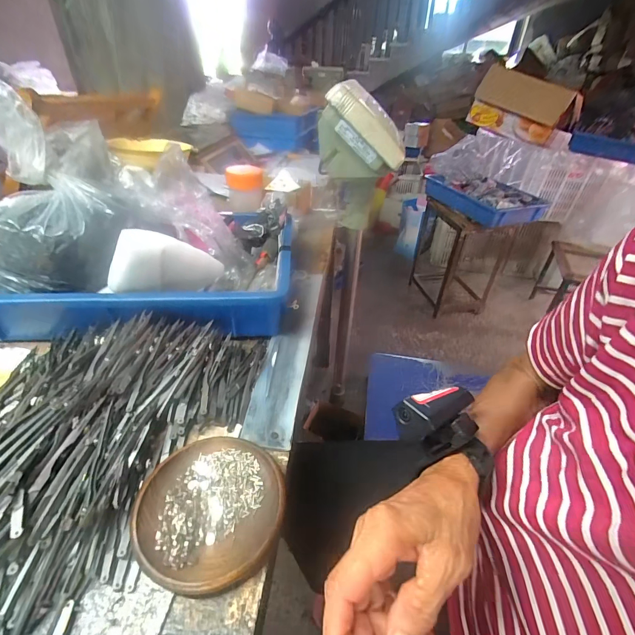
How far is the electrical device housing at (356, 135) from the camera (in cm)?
59.5
